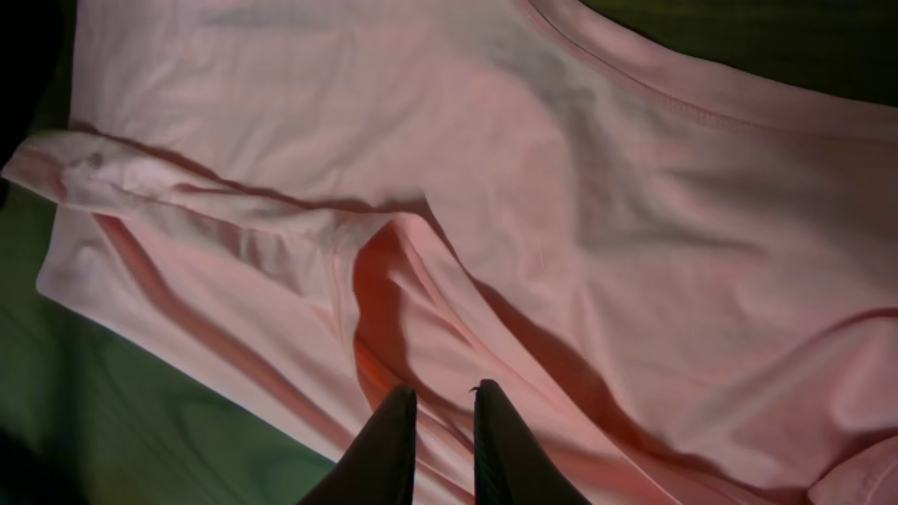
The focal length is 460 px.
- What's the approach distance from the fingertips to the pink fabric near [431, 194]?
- About 148 mm along the axis.
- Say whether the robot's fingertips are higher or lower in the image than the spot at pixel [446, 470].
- In the image, the robot's fingertips appear higher than the spot at pixel [446, 470].
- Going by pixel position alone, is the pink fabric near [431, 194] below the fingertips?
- No.
